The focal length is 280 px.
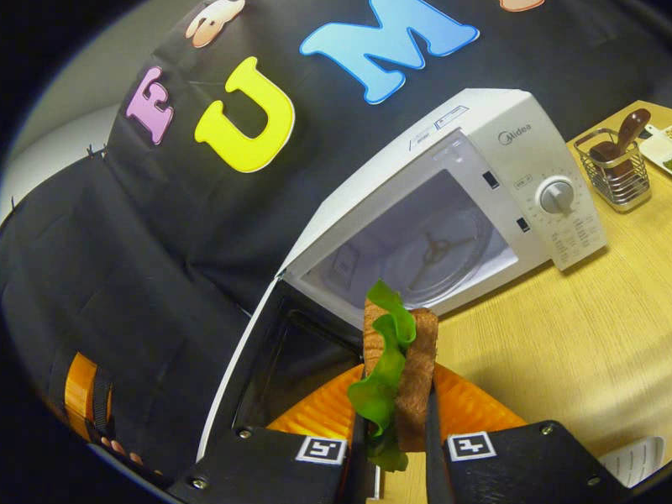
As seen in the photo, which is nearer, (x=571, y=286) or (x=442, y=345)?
(x=571, y=286)

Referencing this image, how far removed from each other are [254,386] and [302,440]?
22.1 cm

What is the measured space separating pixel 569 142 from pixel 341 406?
705 mm

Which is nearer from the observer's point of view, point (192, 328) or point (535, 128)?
point (535, 128)

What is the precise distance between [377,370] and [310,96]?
0.661 meters

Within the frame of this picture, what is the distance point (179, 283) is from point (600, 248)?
136.1cm

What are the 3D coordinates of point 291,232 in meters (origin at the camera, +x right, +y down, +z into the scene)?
(-0.135, -0.066, 0.793)

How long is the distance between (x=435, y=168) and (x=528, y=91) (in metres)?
0.452

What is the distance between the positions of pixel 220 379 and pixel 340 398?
1.153 meters

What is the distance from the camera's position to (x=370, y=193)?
0.291 m

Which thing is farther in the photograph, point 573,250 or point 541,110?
point 573,250

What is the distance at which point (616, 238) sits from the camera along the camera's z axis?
0.674 feet

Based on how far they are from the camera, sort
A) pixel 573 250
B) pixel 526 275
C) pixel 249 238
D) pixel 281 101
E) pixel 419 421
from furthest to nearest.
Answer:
pixel 249 238
pixel 281 101
pixel 526 275
pixel 573 250
pixel 419 421

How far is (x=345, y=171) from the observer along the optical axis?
0.641 meters

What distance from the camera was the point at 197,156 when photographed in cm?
73.9

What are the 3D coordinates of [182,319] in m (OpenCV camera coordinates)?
(-0.738, 0.345, 1.085)

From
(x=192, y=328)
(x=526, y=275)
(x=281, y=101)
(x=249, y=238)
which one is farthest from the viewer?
(x=192, y=328)

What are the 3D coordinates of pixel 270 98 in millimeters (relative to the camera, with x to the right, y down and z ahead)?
(-191, -433, 570)

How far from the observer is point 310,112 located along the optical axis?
1.884ft

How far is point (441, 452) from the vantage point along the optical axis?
5.9 centimetres

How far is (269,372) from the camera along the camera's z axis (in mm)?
278

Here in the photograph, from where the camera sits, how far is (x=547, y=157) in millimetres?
176

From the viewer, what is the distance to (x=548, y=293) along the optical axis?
10.30 inches
